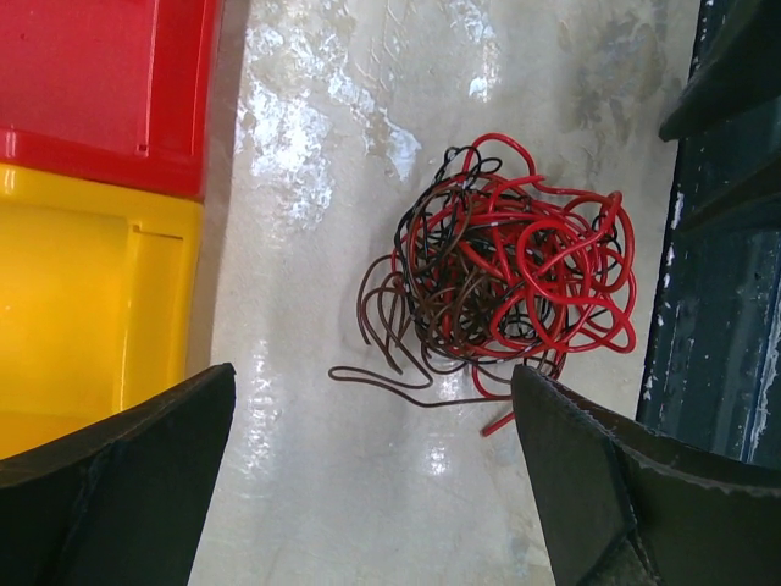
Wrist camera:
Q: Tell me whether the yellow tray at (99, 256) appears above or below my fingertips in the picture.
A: above
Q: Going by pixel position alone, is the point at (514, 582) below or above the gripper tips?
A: below
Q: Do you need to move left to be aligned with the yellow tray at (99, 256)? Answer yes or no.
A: yes
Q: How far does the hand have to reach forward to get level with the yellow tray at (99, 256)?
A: approximately 0.079 meters
